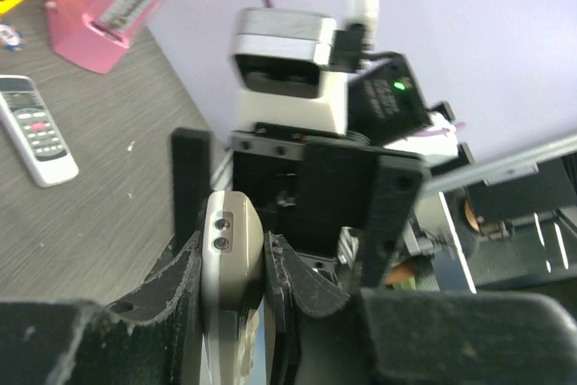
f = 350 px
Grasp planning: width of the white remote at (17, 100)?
5.5 centimeters.
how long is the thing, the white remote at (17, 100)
13.5 centimeters.
